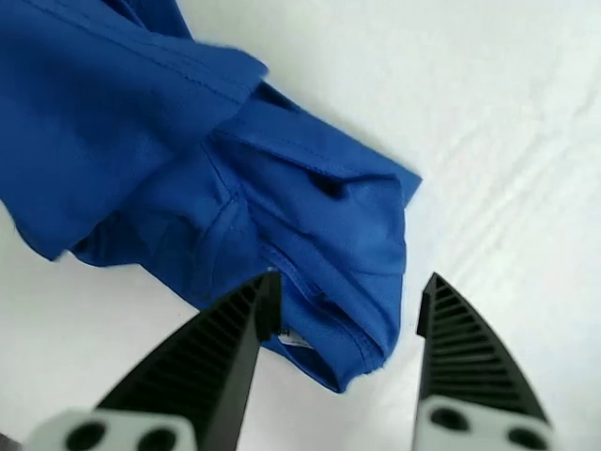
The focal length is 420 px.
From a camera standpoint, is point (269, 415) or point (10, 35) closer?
point (10, 35)

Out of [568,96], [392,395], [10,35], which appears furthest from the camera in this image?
[392,395]

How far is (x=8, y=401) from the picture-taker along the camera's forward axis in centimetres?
23.6

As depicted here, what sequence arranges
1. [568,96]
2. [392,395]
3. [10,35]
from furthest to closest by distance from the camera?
[392,395]
[568,96]
[10,35]

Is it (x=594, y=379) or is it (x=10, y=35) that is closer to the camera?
(x=10, y=35)

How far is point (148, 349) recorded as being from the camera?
0.22 meters

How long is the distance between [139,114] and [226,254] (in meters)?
0.06

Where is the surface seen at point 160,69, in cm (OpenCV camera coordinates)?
(-4.9, -5.4, 14.7)

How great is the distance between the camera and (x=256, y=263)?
0.18m

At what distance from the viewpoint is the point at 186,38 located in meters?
0.18

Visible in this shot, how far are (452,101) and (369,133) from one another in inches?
1.47

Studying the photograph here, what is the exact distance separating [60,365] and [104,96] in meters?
0.15

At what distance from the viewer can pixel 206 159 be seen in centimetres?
17.0

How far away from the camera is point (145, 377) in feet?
0.29

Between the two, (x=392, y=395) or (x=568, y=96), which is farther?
(x=392, y=395)

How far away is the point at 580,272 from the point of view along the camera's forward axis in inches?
7.89

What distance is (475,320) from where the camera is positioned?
104 millimetres

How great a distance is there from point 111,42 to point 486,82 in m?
0.15

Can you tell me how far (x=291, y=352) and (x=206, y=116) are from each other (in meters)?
0.11

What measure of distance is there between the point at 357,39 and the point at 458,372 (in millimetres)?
141

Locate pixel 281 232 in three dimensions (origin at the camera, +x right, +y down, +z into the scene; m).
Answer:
(-0.009, 0.003, 0.184)

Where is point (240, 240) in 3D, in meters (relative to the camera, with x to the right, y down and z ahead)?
(-0.025, 0.006, 0.178)

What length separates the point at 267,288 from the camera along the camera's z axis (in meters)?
0.12
